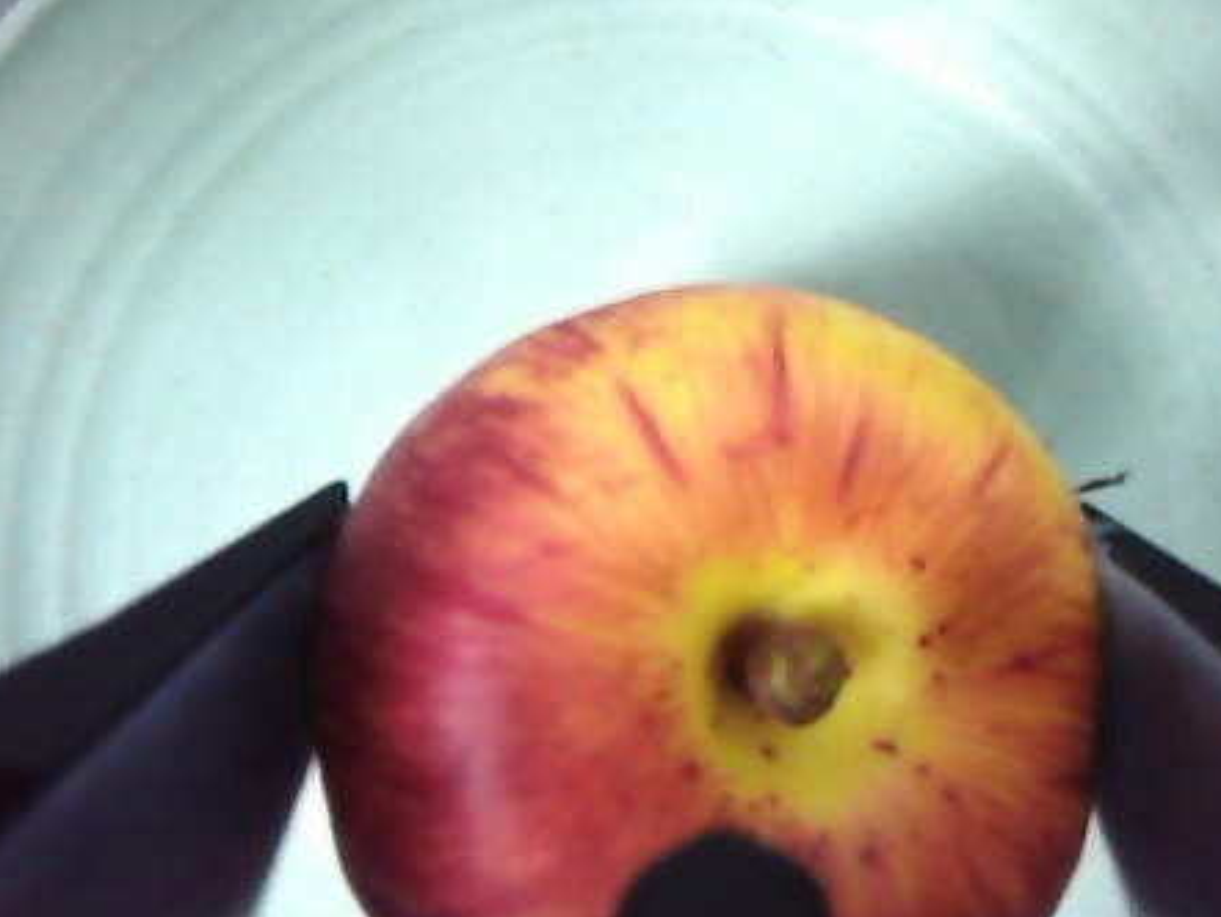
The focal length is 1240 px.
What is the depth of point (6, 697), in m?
0.086
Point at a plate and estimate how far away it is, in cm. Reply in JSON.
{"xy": [526, 31], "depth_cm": 17.2}
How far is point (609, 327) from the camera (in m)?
0.108
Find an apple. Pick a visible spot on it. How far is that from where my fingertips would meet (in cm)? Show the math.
Where the fingertips would meet: at (703, 518), depth ≈ 13.4 cm
Apple: at (722, 559), depth ≈ 9.6 cm
Ahead = object depth − fingertip depth = 9.6 − 13.4 = -3.8 cm
Right of the fingertips ≈ 0.2 cm
Down from the fingertips ≈ -0.4 cm
Total distance = √(ahead² + right² + down²) = √((-3.8)² + 0.2² + (-0.4)²) = 3.8 cm
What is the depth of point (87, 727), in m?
0.082
